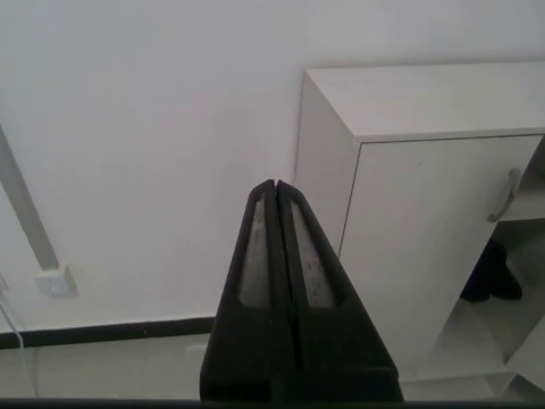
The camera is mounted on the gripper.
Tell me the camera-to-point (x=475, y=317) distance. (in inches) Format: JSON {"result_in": 35.5}
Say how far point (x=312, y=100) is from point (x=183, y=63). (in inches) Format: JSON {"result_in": 8.0}
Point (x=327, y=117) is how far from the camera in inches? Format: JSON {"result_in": 19.1}
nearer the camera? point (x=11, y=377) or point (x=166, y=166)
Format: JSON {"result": "point (x=166, y=166)"}
